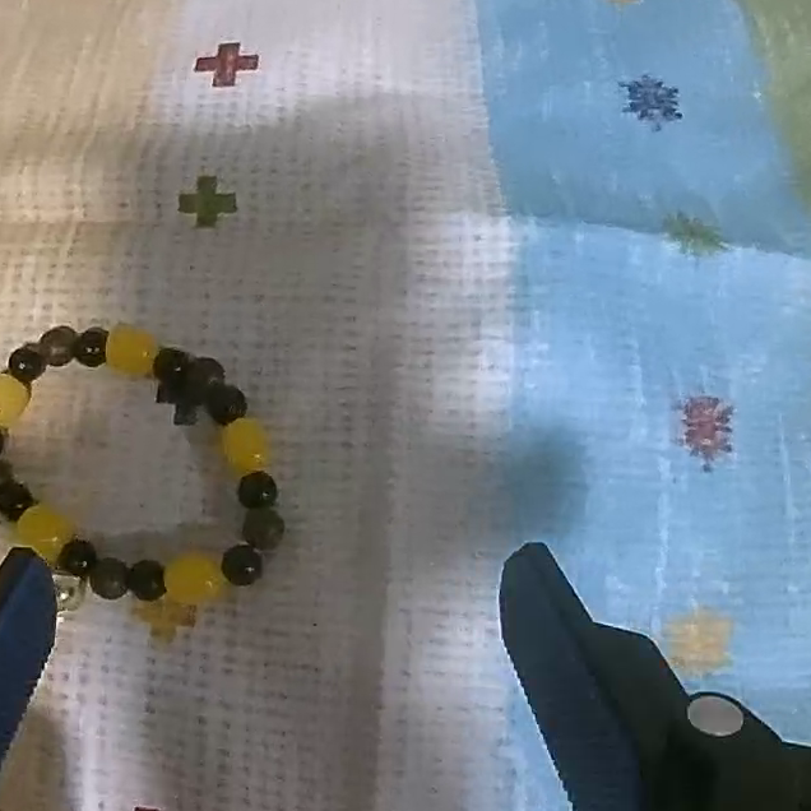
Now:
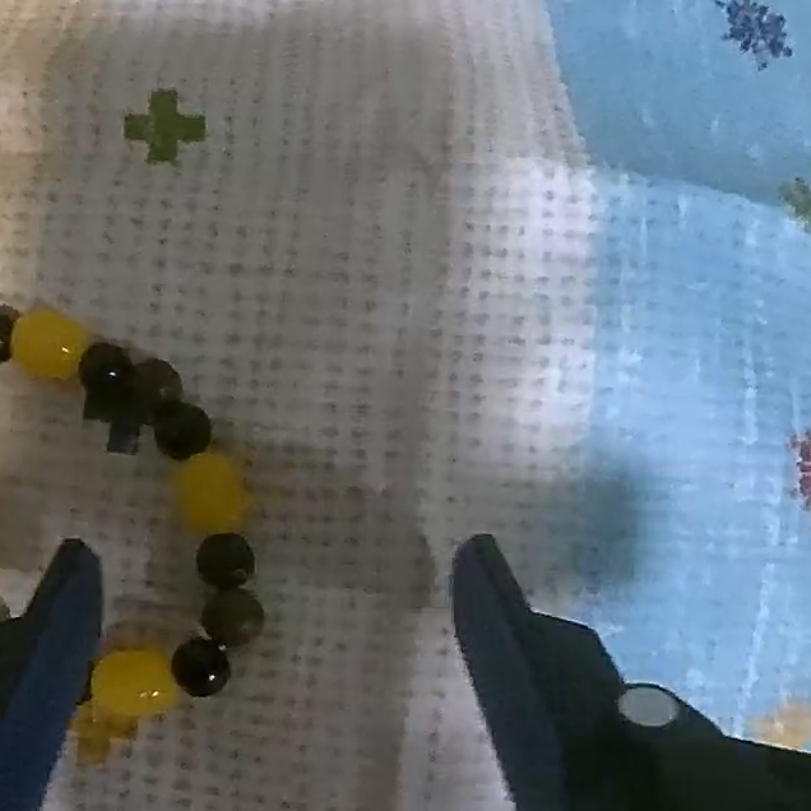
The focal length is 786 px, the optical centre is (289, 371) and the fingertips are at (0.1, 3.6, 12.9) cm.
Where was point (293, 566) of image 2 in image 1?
[303, 495]
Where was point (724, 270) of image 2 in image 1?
[612, 283]
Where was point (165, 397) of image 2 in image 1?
[213, 384]
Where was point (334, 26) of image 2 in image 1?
[324, 125]
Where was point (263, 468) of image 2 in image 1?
[280, 430]
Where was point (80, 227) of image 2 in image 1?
[149, 273]
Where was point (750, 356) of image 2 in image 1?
[635, 343]
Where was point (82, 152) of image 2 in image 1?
[149, 221]
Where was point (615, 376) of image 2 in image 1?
[529, 360]
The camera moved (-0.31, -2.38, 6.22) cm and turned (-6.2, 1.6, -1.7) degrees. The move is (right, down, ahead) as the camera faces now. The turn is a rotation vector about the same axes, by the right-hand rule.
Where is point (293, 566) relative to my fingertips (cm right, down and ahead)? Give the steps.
Match in image 1: (303, 495)
Lens distortion: small
With the camera's turn undone = (303, 495) rotated by (6.2, -1.6, 1.7) degrees = (279, 409)
Parallax in y = 409 - 566 = -157 px
Pixels from centre = 409 - 371 = 38 px
Depth = (focal length * move down - pixels from centre * move ahead) / parallax = (786 * (-2.38) - 38 * 6.22) / (-157) = (-1870.68 - 236.36) / (-157) = -2107.04 / (-157) = 13.4 cm
Right of the camera = (x - centre x) * depth / focal length = (293 - 289) * 13.4 / 786 = 0.1 cm
Down from the camera = (y - centre y) * depth / focal length = (566 - 371) * 13.4 / 786 = 3.3 cm
Offset = (right, down, depth) - fingertips = (0.1, 3.3, 13.4) - (0.1, 3.6, 12.9) = (0.0, -0.3, 0.5) cm
Between the fingers? maybe
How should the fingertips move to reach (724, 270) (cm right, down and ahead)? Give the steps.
Match in image 1: (612, 283)
Lens distortion: too large to triangulate
Estimated depth ~ 14.4 cm
Right of the camera ~ 9.0 cm
Down from the camera ~ -2.1 cm
Offset = (right, down, depth) - fingertips = (9.0, -2.1, 14.4) - (0.1, 3.6, 12.9) = (8.9, -5.7, 1.5) cm
Between the fingers? no
